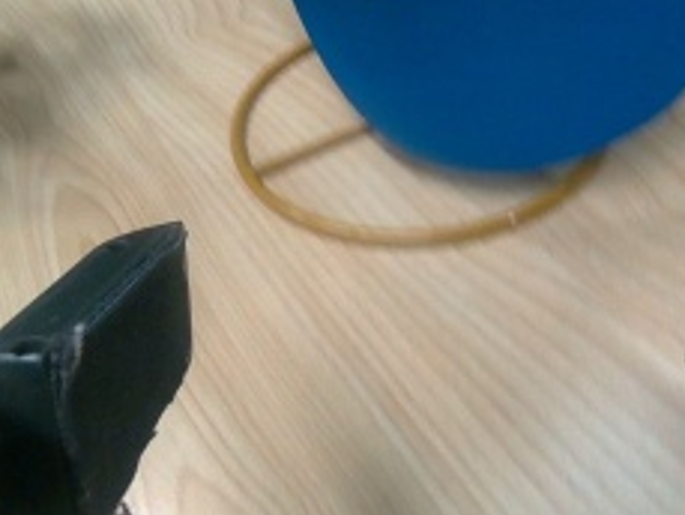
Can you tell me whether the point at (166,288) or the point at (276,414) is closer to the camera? point at (166,288)
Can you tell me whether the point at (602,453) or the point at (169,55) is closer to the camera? point at (602,453)
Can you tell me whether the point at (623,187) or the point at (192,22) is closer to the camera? point at (623,187)
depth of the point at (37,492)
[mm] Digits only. 70
